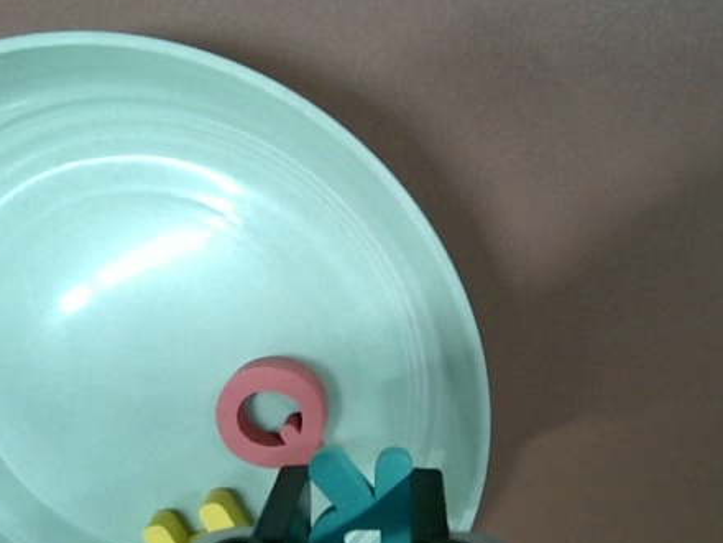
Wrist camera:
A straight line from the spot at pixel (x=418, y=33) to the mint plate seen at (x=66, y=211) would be 11.1 centimetres long.
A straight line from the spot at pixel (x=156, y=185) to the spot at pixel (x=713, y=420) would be 17.8 centimetres long.
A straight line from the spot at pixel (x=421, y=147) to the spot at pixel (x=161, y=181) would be 7.3 centimetres long.
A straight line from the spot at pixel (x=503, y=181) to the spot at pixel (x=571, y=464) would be 9.0 centimetres long.
